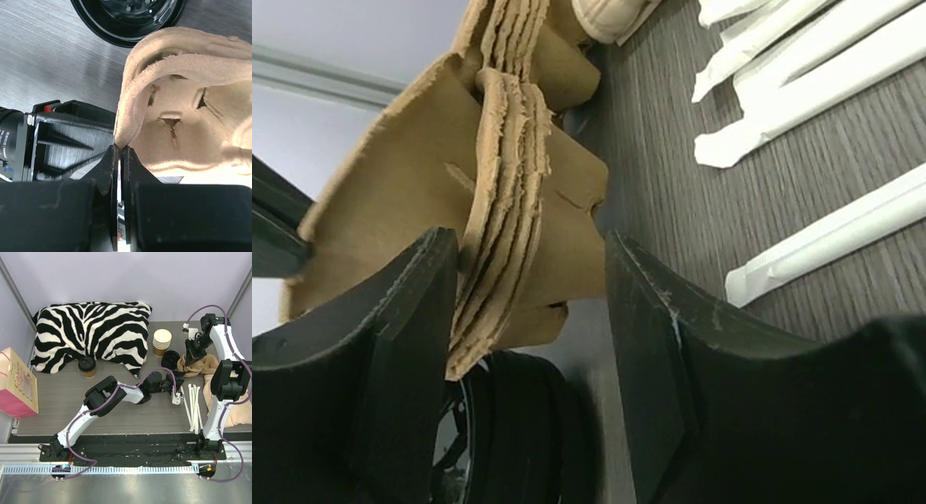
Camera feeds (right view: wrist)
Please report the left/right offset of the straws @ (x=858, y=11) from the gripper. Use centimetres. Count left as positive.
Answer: -8.4
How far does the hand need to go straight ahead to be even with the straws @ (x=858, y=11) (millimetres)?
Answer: 38
